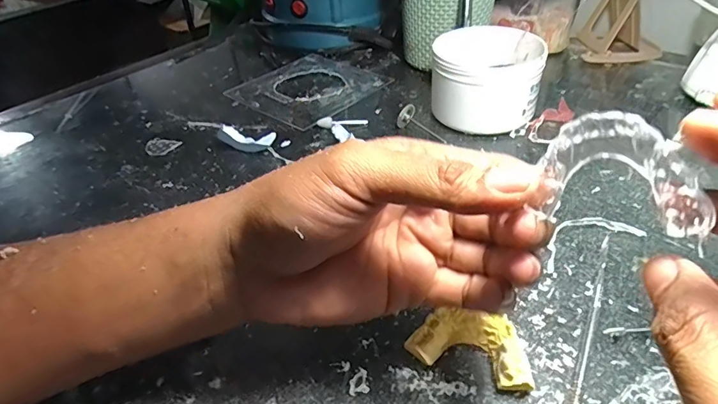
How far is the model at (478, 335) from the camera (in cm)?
23.3
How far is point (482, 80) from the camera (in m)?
0.37
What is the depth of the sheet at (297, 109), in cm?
49.2
